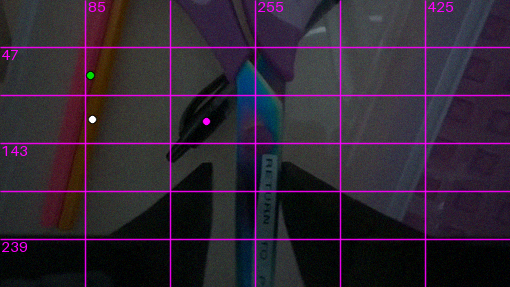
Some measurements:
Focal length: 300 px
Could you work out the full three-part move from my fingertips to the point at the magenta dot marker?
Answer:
left: 0.6 inches / up: 0.6 inches / forward: 0.6 inches
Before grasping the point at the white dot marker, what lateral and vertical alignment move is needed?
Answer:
left: 2.5 inches / up: 0.5 inches
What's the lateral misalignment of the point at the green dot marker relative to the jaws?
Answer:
left: 2.5 inches
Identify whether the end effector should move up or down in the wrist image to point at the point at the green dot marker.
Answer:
up
